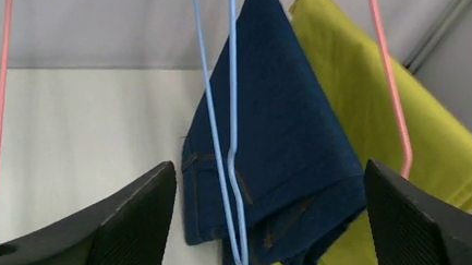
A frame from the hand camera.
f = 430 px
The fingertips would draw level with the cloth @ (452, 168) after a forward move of 13 centimetres.
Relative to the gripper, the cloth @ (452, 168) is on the right.
